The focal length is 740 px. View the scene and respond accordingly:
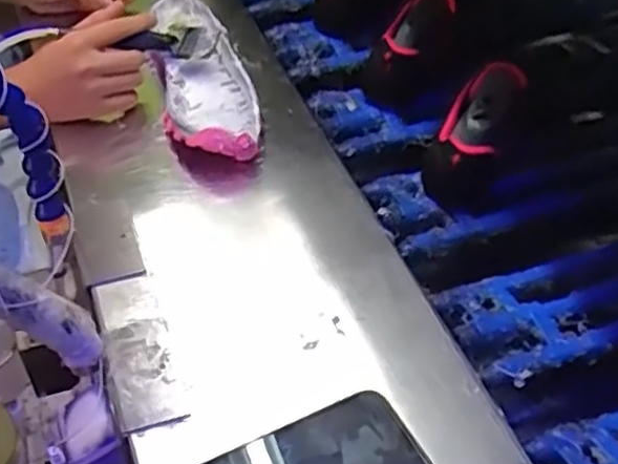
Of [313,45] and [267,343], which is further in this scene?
[313,45]

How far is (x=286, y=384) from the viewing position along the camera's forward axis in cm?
49.9

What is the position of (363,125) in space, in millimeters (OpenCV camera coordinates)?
(56, -110, 786)

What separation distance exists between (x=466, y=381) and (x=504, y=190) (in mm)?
244

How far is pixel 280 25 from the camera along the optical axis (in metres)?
0.933

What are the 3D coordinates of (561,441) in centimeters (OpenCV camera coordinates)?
(17.8, 14.9, 53.1)

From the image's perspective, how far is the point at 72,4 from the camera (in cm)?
83.4

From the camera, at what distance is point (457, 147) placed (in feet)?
2.128

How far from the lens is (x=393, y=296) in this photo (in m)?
0.563

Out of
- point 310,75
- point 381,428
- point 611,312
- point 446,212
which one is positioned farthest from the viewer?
point 310,75

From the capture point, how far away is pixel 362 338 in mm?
546

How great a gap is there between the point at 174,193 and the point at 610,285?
1.242 ft

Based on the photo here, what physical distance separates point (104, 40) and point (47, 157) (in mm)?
163

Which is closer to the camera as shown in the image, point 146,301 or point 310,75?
point 146,301

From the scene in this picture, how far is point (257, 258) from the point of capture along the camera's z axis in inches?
23.21

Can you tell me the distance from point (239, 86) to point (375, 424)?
39.5 centimetres

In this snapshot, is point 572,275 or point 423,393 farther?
point 572,275

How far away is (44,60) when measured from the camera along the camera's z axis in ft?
2.223

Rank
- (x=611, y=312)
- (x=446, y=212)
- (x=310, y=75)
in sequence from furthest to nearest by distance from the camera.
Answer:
(x=310, y=75) > (x=446, y=212) > (x=611, y=312)

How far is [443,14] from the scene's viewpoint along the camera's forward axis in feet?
2.470

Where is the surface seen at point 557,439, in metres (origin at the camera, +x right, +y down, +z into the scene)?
(0.175, 0.147, 0.531)

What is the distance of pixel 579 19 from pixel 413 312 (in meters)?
0.517

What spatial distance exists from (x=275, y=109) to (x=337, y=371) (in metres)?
0.309
